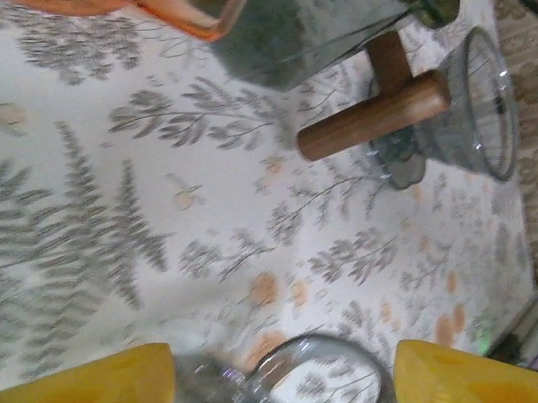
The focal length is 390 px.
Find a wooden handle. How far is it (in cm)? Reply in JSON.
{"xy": [424, 97], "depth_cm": 16.8}
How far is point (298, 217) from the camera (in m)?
0.235
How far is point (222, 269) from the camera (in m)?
0.192
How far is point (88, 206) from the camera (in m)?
0.150
